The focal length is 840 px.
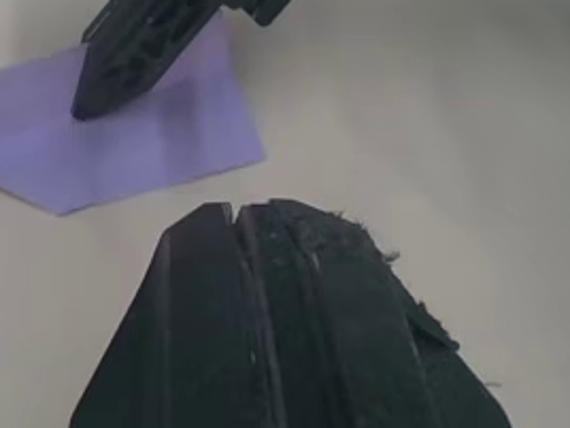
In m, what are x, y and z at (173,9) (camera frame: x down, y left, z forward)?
(-0.068, 0.037, 0.274)

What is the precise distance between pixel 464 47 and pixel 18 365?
0.703ft

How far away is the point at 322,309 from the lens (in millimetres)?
70

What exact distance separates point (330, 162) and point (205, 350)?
245 millimetres

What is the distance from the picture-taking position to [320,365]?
65 millimetres

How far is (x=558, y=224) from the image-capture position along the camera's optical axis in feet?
0.960

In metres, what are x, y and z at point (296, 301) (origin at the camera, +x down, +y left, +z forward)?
(0.007, -0.001, 0.071)

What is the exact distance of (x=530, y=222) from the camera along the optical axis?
29.3 centimetres

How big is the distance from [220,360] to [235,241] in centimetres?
1.6

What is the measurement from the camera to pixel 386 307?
0.240 ft

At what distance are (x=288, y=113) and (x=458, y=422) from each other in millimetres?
259

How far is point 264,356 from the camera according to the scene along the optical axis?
65 mm

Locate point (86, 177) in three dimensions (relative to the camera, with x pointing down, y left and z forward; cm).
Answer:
(-1.3, 7.2, 29.5)

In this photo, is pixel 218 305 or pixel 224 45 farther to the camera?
pixel 224 45

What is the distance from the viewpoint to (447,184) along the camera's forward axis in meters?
0.304

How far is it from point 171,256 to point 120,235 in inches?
8.21

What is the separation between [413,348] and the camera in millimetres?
71

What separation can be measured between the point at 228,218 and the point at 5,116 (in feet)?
0.835

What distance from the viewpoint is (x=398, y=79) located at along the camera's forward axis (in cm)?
33.5
